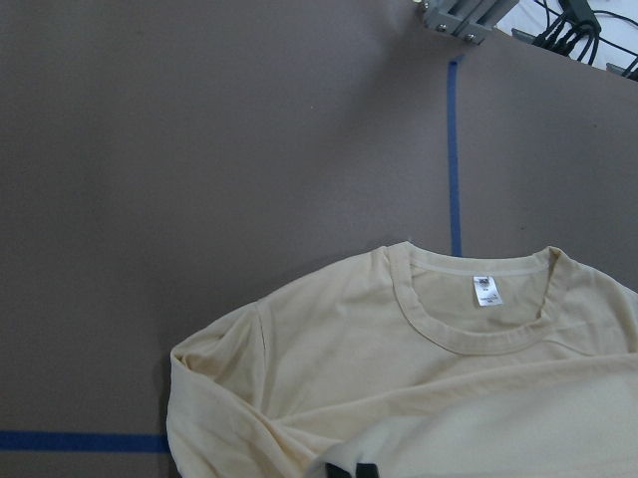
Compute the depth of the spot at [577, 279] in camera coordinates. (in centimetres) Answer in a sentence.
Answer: The spot at [577, 279] has a depth from the camera of 43.4 cm.
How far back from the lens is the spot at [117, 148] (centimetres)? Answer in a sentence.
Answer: The camera sees the spot at [117, 148] at a depth of 32.3 cm.
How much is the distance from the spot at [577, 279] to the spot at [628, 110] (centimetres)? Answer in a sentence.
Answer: The spot at [577, 279] and the spot at [628, 110] are 24.1 cm apart.
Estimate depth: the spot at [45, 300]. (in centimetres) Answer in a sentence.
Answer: The spot at [45, 300] has a depth from the camera of 28.4 cm.
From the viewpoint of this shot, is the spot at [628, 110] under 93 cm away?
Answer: Yes
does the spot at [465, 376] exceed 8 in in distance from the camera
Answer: Yes
